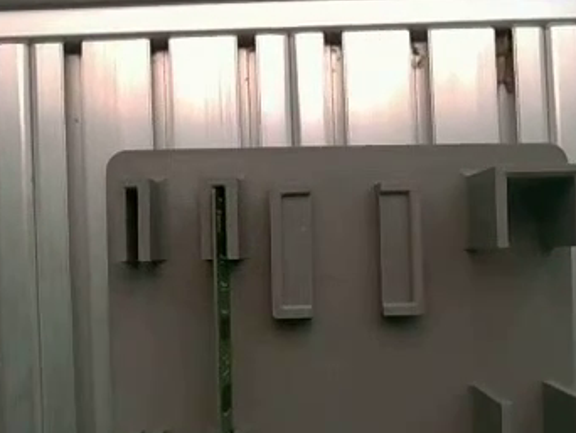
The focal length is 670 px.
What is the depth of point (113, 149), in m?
0.303
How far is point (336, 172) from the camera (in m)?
0.296
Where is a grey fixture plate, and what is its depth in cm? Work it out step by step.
Location: (401, 315)
Edges: (115, 394), (570, 385)
Size in pixels = √((570 − 115)² + (394 − 385)²) = 455 px
Real size ≈ 20.2 cm
Distance from the camera = focal length × real size / size in pixels = 670 × 20.2 / 455 = 29.7 cm
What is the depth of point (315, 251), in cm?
29.6
